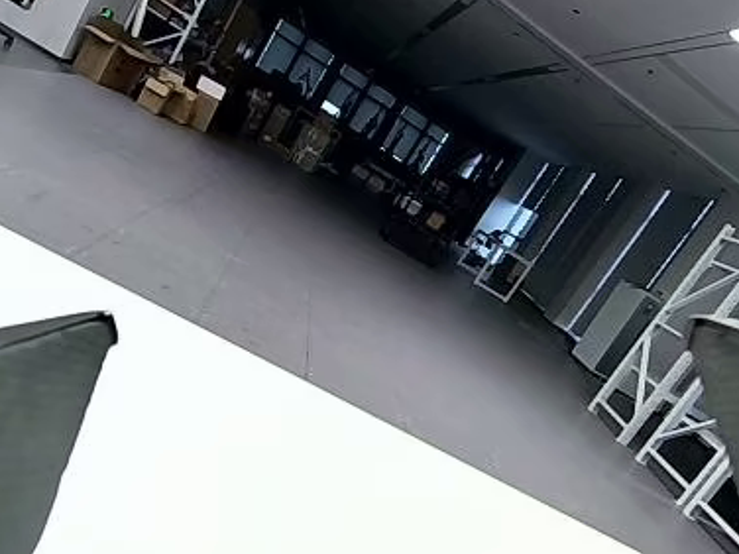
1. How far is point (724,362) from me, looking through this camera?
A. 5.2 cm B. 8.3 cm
B
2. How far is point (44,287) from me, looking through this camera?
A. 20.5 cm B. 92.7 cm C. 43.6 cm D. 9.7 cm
C
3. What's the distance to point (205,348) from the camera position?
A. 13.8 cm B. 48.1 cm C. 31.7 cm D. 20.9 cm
B
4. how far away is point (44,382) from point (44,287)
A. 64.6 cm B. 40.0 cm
B
